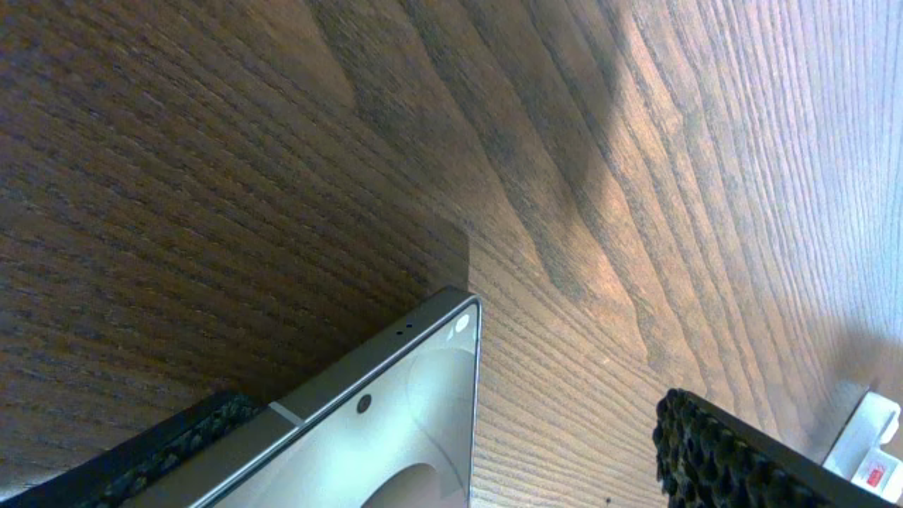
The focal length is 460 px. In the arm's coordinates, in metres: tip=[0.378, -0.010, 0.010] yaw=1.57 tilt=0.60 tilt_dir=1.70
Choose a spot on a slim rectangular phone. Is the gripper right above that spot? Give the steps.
Slim rectangular phone: at (361, 443)
Where the gripper would land: (437, 402)
Gap right in the image ≈ -0.020 m
Gap up in the image ≈ 0.004 m
Image right, in the arm's axes = (cos(yaw), sin(yaw)) = (cos(1.57), sin(1.57)) = (0.001, 1.000)
Image up, in the arm's axes = (-sin(yaw), cos(yaw)) = (-1.000, 0.001)
Move = gap right × image right + gap up × image up = -0.020 × (0.001, 1.000) + 0.004 × (-1.000, 0.001) = (-0.004, -0.020) m
New position = tip + move = (0.378, -0.010) + (-0.004, -0.020) = (0.374, -0.030) m
Distance to move = √((-0.004)² + (-0.020)²) = 0.02040 m
Lined up (within 0.02 m)? 0.02040 ≥ 0.02, so no
